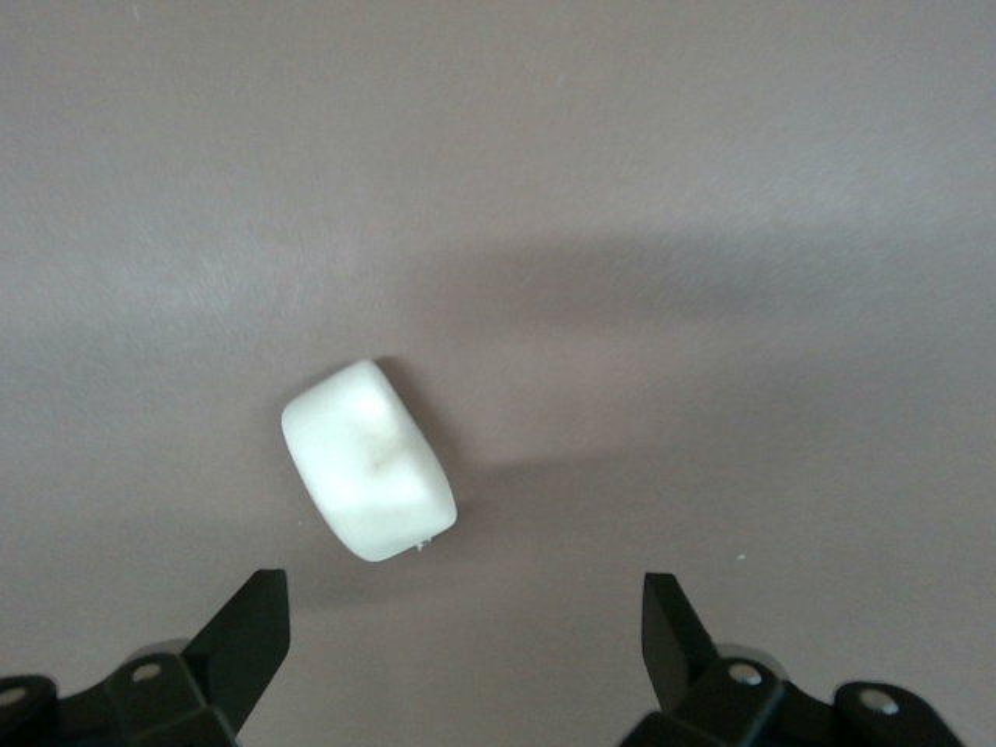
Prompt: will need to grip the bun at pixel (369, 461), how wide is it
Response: around 39 millimetres

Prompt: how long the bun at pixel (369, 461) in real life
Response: around 62 millimetres

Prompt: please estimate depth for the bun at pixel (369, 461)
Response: around 186 millimetres

